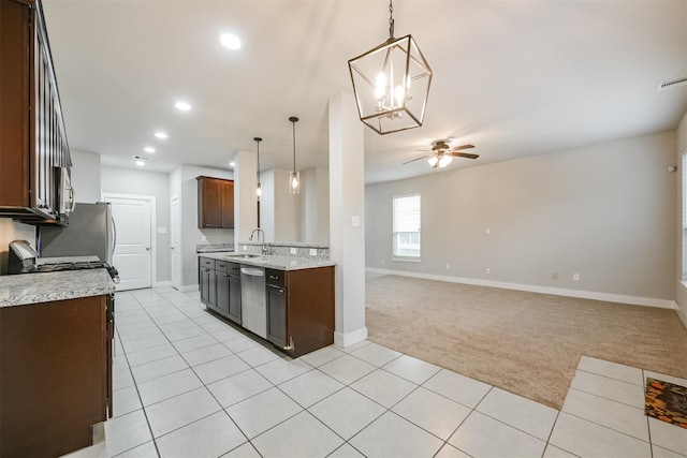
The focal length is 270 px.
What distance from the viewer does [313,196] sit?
6.80 m

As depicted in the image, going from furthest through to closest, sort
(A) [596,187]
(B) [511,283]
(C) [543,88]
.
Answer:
1. (B) [511,283]
2. (A) [596,187]
3. (C) [543,88]

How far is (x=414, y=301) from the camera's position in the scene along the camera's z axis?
16.0 ft

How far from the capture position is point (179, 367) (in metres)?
2.58

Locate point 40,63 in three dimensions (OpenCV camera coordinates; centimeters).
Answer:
(-177, -96, 160)

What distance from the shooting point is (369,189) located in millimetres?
8727

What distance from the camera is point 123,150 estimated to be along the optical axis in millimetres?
4992

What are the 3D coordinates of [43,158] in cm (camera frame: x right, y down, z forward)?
(-183, -43, 168)

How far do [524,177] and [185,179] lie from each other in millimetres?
7144

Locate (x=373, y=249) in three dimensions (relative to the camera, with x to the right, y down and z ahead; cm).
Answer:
(93, 64, 863)

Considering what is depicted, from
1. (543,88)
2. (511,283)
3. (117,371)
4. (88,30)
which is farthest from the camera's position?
(511,283)

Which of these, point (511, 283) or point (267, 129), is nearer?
point (267, 129)

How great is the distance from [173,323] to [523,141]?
6183 mm

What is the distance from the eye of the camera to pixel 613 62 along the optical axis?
2512 millimetres

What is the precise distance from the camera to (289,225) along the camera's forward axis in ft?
22.4

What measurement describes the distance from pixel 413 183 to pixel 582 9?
5688mm

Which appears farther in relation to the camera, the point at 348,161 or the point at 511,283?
the point at 511,283

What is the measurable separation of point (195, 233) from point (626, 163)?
8.13 m

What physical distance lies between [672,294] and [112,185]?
1050 centimetres

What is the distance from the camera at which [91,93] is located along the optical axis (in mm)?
3031

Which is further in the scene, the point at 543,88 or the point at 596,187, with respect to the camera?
the point at 596,187

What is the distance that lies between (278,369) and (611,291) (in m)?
5.67

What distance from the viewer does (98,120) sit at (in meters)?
3.70
